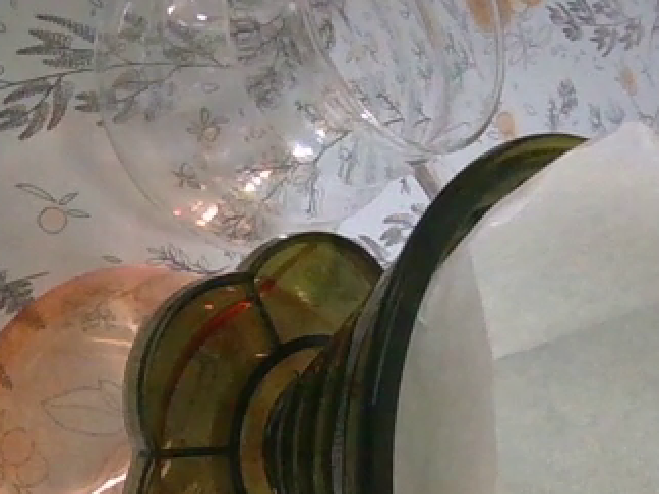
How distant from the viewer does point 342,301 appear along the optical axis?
185 mm

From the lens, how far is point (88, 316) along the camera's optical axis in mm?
243

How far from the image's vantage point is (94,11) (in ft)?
0.86

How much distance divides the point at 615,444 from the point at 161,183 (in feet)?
0.61

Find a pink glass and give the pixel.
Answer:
[45, 442]

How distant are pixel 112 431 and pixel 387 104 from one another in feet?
0.59

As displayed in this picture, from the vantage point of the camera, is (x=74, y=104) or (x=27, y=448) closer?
(x=27, y=448)

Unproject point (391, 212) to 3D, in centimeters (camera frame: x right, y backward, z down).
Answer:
(2.6, -33.7, -1.4)

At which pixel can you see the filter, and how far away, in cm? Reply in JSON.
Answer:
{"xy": [625, 419], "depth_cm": 12.4}

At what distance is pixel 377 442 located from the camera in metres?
0.09

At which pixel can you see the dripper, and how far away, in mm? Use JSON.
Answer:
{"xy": [261, 442], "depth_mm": 166}

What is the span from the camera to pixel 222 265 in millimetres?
279

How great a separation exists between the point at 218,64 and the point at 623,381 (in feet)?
0.68

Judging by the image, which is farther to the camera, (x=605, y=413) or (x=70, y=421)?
(x=70, y=421)

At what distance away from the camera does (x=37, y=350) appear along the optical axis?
0.23 m

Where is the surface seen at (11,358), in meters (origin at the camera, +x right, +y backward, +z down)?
(-0.090, -0.227, 0.032)

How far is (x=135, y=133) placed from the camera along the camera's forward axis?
26.6cm

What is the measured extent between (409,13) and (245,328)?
235 mm

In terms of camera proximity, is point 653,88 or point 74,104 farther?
point 653,88

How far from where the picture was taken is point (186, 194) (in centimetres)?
27.4
